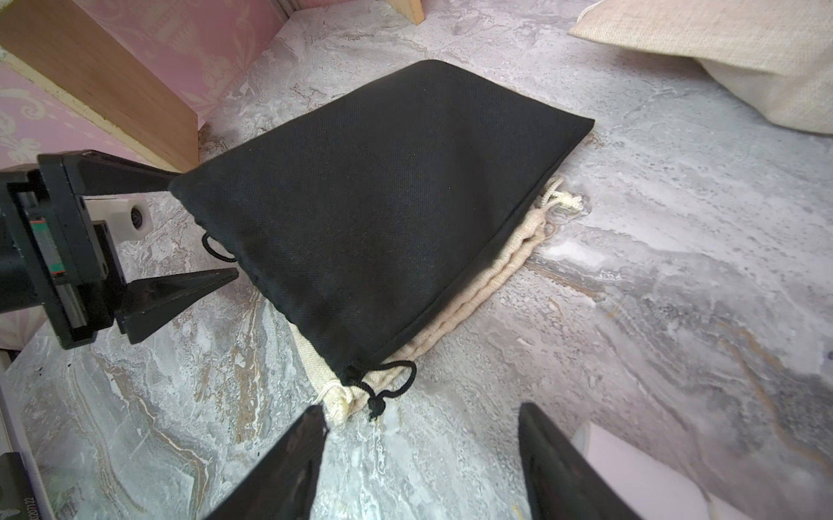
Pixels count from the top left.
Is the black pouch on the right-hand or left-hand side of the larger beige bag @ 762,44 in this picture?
left

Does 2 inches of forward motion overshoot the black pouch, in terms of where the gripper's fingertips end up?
No

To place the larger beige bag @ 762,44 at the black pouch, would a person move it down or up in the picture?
down

